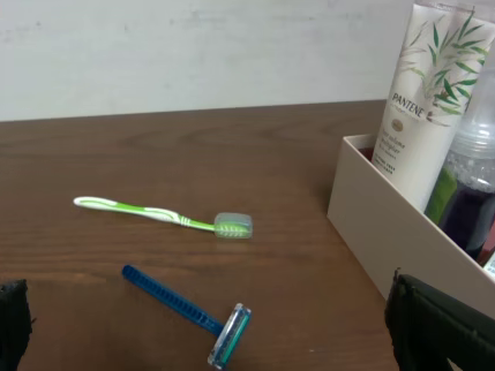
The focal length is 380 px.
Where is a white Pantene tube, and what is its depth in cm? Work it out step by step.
Position in the image: (454, 27)
Endpoints: (389, 178), (461, 4)
Size in the image = sqrt((461 - 389)^2 + (178 - 4)^2) = 188 px
Actual size: about 12.5 cm
Distance from the camera = focal length * actual size / size in the image = 380 * 12.5 / 188 = 25.3 cm
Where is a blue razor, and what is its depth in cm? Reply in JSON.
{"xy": [227, 332], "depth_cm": 25.7}
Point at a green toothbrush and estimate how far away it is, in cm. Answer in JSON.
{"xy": [233, 225], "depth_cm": 35.6}
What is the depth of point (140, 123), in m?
0.578
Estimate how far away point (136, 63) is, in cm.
57.0
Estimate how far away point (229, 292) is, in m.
0.304
